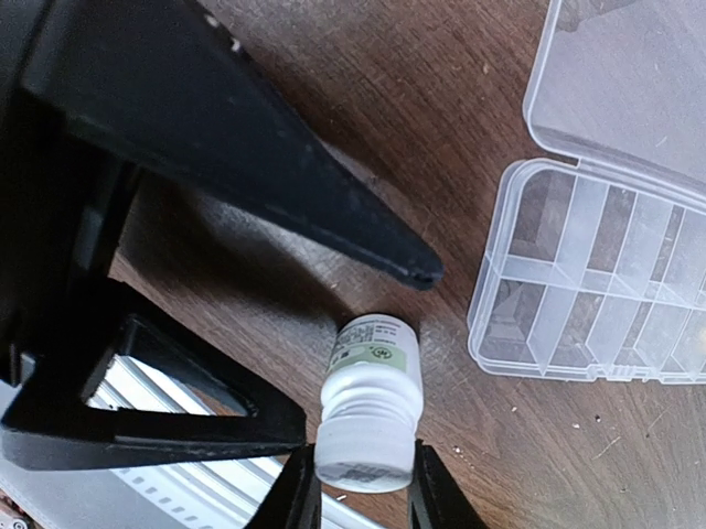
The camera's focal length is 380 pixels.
Let's figure out how wide the small white-capped plastic bottle is. (Unit: mm)
Best guess: 27 millimetres.
